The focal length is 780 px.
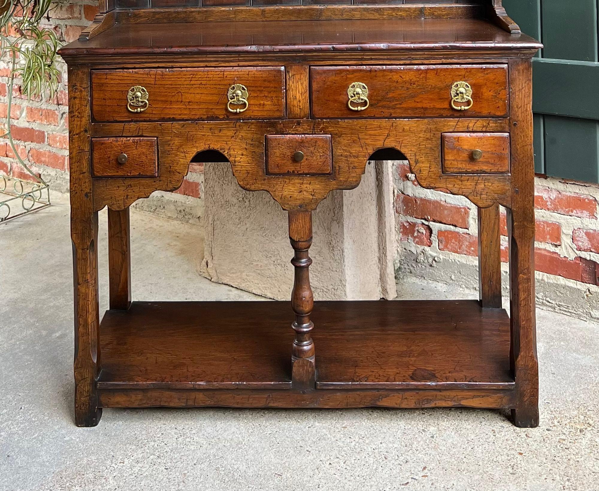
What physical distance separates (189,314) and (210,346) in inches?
9.7

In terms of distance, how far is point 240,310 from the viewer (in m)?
2.50

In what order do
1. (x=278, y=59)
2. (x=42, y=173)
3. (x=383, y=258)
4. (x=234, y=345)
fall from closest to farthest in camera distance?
(x=278, y=59), (x=234, y=345), (x=383, y=258), (x=42, y=173)

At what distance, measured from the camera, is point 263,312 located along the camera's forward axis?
2486mm

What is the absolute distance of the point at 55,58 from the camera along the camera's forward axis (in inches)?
157

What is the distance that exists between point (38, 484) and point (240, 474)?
1.57ft

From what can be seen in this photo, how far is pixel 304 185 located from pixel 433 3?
76cm

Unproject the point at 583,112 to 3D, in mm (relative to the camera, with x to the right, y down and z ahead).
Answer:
(912, -427, 2506)

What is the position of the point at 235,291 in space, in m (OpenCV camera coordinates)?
(-0.25, 0.18, 3.06)

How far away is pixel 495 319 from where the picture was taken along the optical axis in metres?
2.39

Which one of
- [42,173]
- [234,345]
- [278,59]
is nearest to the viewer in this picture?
[278,59]

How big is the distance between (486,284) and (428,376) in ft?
1.73

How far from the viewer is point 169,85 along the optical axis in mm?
1911

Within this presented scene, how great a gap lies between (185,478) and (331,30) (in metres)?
1.22

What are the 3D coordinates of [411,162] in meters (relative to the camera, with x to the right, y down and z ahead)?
(0.28, -0.20, 1.92)

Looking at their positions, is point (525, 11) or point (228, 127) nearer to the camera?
point (228, 127)

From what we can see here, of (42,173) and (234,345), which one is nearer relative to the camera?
(234,345)

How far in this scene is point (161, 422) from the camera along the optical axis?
2.12 meters

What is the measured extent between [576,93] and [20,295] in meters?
2.16

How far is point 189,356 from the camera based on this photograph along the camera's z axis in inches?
86.5

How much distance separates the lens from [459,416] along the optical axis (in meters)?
2.12

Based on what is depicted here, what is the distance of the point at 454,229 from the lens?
296 cm

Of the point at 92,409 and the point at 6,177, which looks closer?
the point at 92,409
